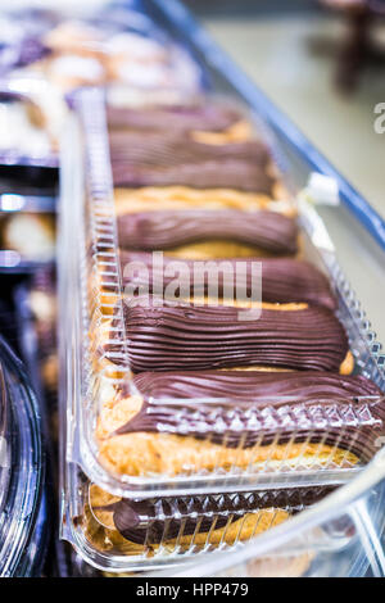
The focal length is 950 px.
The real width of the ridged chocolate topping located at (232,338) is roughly 0.032 m.
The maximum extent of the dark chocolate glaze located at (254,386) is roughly 0.123 m.
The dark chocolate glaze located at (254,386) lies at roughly 0.474 m from the camera.
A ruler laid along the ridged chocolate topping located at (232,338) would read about 0.128 m.
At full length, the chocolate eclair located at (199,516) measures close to 0.115 m.
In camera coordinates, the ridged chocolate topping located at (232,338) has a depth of 0.507 m.
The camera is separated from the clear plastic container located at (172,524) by 0.461 m.
